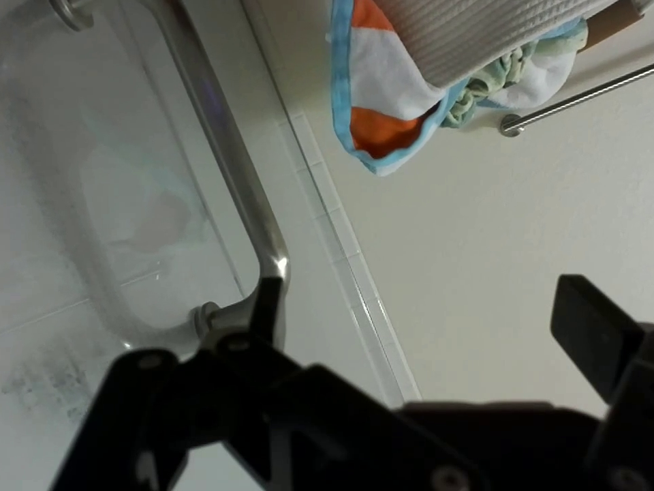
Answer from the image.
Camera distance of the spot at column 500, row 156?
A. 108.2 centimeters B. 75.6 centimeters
A. 108.2 centimeters
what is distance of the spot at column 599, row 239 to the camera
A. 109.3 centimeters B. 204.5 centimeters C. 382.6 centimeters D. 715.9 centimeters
A. 109.3 centimeters
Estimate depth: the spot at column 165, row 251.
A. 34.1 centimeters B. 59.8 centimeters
A. 34.1 centimeters
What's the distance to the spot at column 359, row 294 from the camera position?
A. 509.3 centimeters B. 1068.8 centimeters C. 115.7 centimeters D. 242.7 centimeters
C. 115.7 centimeters
